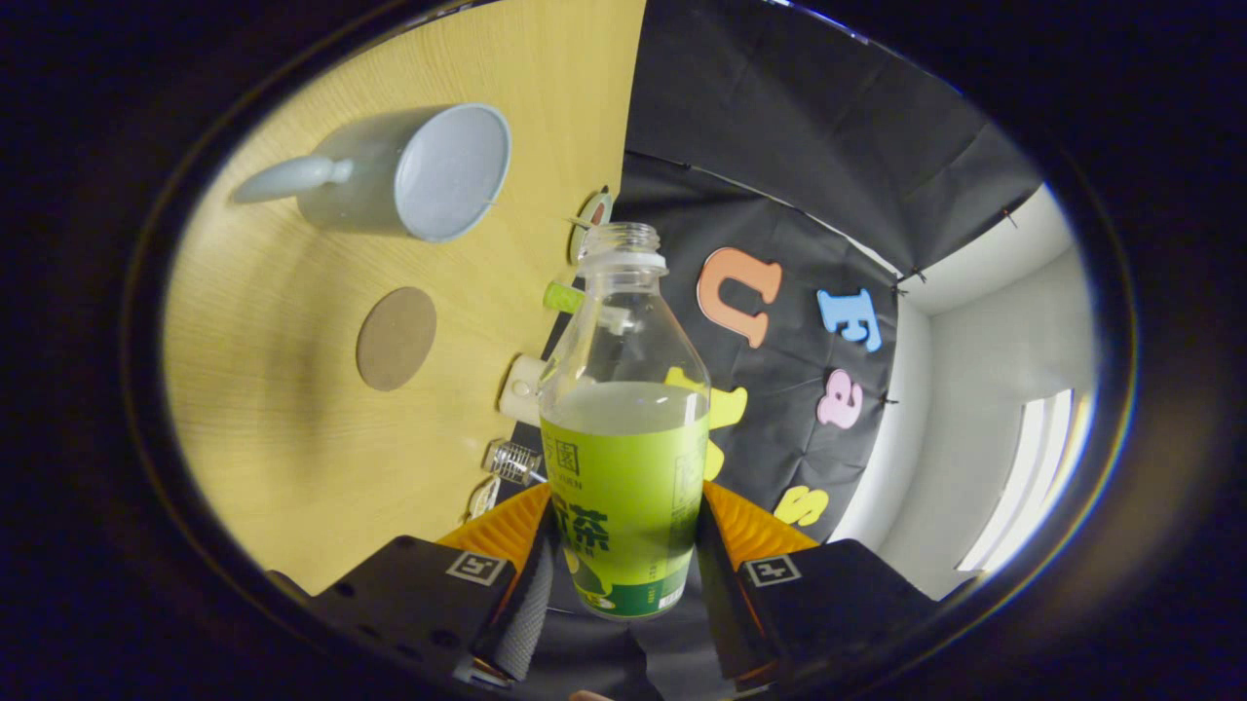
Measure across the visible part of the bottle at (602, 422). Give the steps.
Real size ≈ 5.4 cm
Endpoints: (541, 422), (707, 422)
Size in pixels = 707 − 541 = 166 px
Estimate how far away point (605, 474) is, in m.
0.09
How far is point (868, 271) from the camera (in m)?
1.06
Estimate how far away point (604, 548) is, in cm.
9.2
